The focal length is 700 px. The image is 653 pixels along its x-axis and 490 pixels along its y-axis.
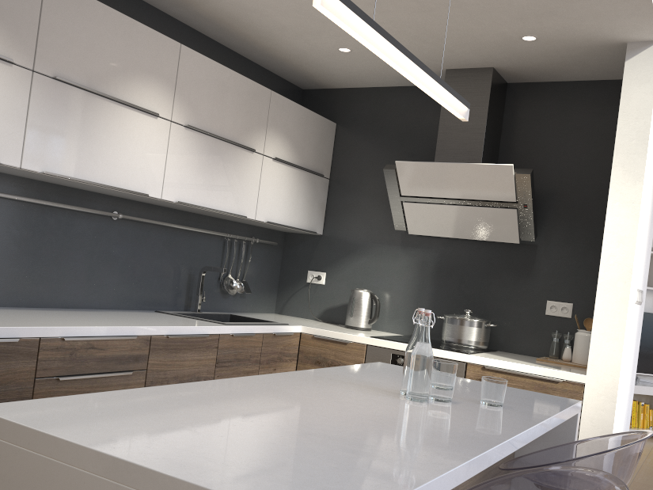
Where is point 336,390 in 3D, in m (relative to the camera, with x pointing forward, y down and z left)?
(2.04, 0.43, -0.03)

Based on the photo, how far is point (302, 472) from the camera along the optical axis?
1159 mm

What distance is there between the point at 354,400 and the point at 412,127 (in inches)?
121

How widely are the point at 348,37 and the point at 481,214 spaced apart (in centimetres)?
129

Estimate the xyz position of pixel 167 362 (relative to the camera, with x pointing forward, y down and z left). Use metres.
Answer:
(3.25, 0.55, 0.74)

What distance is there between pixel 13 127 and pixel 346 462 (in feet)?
7.08

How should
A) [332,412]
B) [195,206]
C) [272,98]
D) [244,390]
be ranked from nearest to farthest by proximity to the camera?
[332,412], [244,390], [195,206], [272,98]

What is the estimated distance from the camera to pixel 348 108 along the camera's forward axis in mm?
4957

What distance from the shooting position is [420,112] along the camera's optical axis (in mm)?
4687

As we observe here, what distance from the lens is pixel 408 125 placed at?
4.72m

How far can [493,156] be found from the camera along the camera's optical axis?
14.1 ft

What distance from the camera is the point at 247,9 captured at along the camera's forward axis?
3.69 meters

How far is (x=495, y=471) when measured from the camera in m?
2.35

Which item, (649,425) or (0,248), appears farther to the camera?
(649,425)

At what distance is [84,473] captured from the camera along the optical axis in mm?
1143

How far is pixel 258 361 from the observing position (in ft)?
12.8

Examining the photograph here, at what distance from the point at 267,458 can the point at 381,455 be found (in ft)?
0.82

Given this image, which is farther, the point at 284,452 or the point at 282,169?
the point at 282,169

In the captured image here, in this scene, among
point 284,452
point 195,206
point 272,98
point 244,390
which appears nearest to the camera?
point 284,452

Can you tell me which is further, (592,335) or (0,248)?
(592,335)

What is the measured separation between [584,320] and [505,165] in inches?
39.1

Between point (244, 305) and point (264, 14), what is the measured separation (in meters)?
1.94

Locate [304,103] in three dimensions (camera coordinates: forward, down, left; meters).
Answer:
(5.14, -1.03, 0.16)
